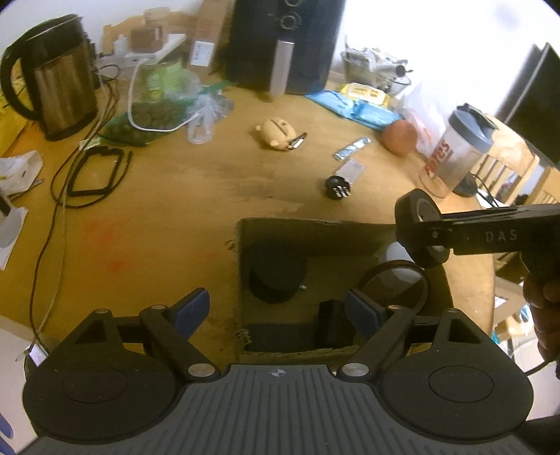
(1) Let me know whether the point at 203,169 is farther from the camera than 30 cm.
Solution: Yes
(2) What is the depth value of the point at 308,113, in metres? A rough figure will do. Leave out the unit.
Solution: 0.53
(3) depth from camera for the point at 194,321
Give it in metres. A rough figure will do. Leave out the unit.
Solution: 0.12
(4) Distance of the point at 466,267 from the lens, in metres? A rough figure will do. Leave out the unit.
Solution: 0.37
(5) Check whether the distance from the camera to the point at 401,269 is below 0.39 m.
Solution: Yes
